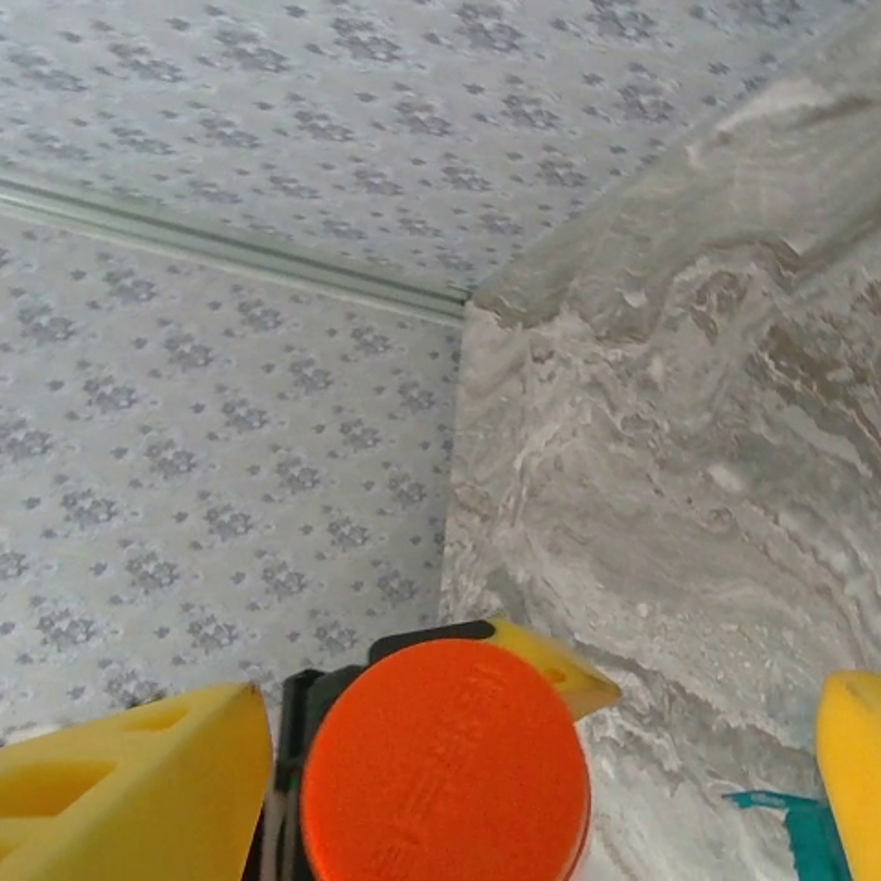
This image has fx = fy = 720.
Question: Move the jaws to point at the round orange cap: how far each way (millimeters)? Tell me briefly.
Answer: Go 16 mm left and 33 mm down.

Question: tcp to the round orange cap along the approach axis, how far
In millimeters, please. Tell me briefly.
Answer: Estimated 18 mm.

